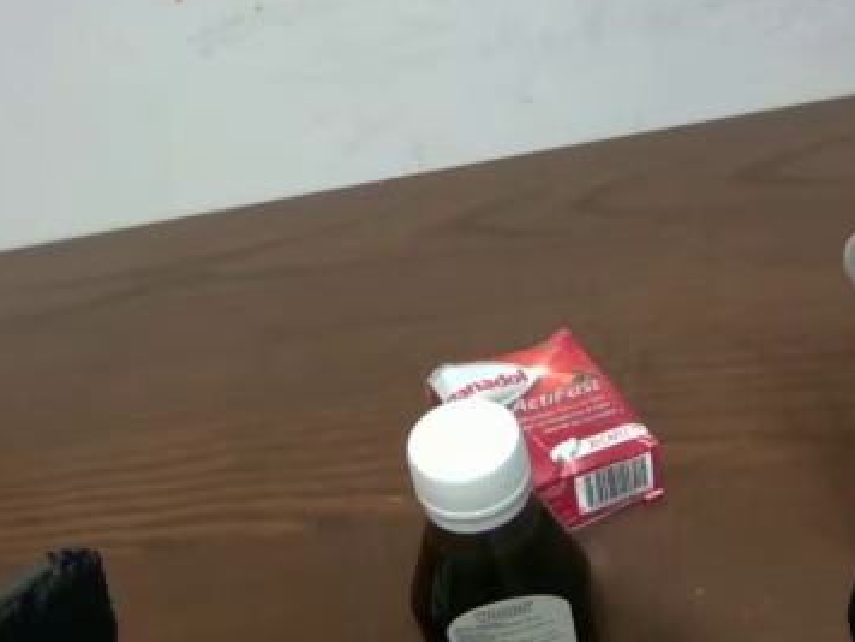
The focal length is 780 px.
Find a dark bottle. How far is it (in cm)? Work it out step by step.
Pixel: (500, 578)
Endpoints: (416, 573), (583, 551)
Span in the image = √((583 - 416)² + (573 - 551)²) = 168 px
True span ≈ 4.8 cm
Distance = focal length × true span / span in the image = 780 × 4.8 / 168 = 22.3 cm
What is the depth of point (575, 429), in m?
0.301
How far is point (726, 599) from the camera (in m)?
0.267
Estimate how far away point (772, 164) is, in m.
0.524
